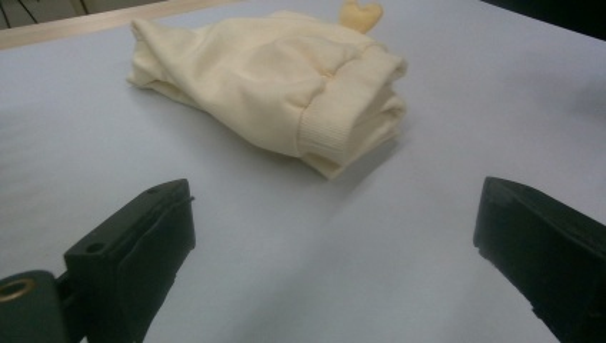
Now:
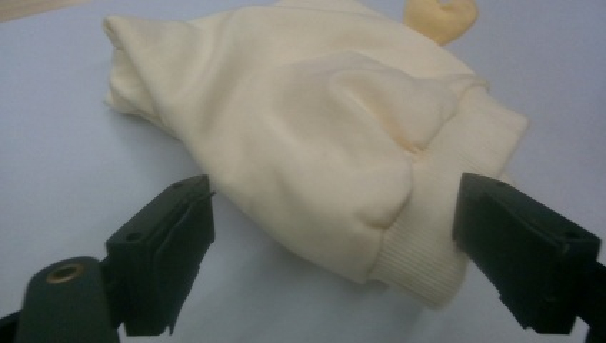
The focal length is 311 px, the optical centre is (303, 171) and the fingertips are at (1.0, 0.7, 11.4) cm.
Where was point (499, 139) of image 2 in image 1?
[382, 66]
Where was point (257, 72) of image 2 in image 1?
[234, 52]
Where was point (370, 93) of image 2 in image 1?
[301, 46]
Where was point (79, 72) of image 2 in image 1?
[109, 66]
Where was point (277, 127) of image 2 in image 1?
[244, 72]
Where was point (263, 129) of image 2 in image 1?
[235, 73]
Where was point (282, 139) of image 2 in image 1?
[246, 76]
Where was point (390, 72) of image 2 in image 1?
[315, 36]
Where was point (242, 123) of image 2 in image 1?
[221, 73]
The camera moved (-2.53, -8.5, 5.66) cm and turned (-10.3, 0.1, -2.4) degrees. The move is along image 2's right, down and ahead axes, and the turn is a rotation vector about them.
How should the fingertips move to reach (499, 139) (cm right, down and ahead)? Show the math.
Same point in image 1: (382, 66)
Lens distortion: small
With the camera's turn undone = (382, 66) rotated by (10.3, -0.1, 2.4) degrees = (394, 3)
Shift in y = 3 - 139 = -136 px
Pixels from centre = 3 - 171 = -168 px
Depth = (focal length · move down - pixels from centre · move ahead) / shift = (311 · (-8.5) - (-168) · 5.66) / (-136) = (-2643.5 - (-950.88)) / (-136) = -1692.62 / (-136) = 12.4 cm
Right of the camera = (x - centre x) · depth / focal length = (499 - 303) · 12.4 / 311 = 7.8 cm
Down from the camera = (y - centre y) · depth / focal length = (139 - 171) · 12.4 / 311 = -1.3 cm
Offset = (right, down, depth) - fingertips = (7.8, -1.3, 12.4) - (1.0, 0.7, 11.4) = (6.8, -2.0, 1.0) cm
Between the fingers? no
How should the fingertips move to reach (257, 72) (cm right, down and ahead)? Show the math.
Same point in image 1: (234, 52)
Lens distortion: small
With the camera's turn undone = (234, 52) rotated by (10.3, -0.1, 2.4) degrees = (234, -21)
Shift in y = -21 - 72 = -93 px
Pixels from centre = -21 - 171 = -192 px
Depth = (focal length · move down - pixels from centre · move ahead) / shift = (311 · (-8.5) - (-192) · 5.66) / (-93) = (-2643.5 - (-1086.72)) / (-93) = -1556.78 / (-93) = 16.7 cm
Right of the camera = (x - centre x) · depth / focal length = (257 - 303) · 16.7 / 311 = -2.5 cm
Down from the camera = (y - centre y) · depth / focal length = (72 - 171) · 16.7 / 311 = -5.3 cm
Offset = (right, down, depth) - fingertips = (-2.5, -5.3, 16.7) - (1.0, 0.7, 11.4) = (-3.5, -6.0, 5.3) cm
Between the fingers? no
